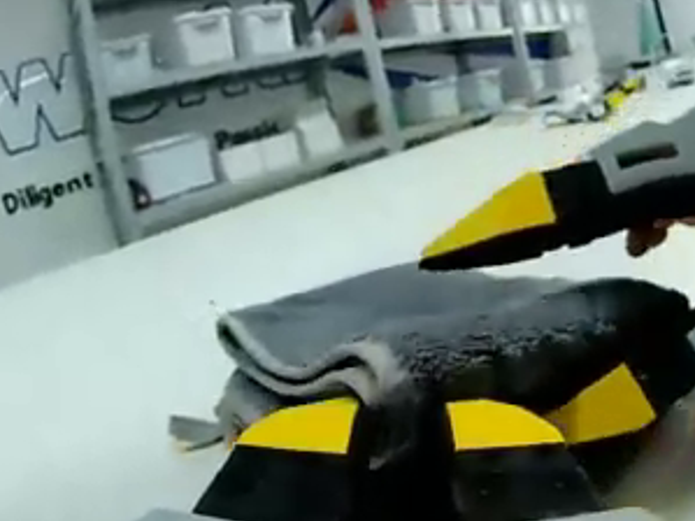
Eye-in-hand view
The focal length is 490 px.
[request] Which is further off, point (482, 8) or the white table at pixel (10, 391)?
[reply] Point (482, 8) lies farther out.
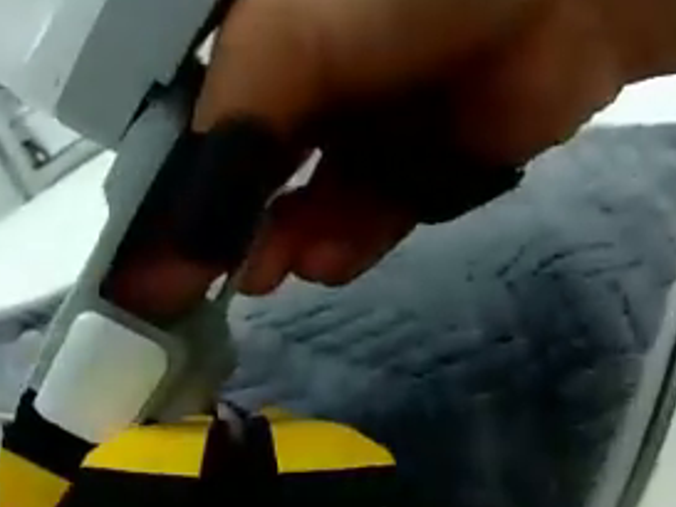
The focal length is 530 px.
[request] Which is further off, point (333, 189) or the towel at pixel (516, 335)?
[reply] The towel at pixel (516, 335) lies farther out.
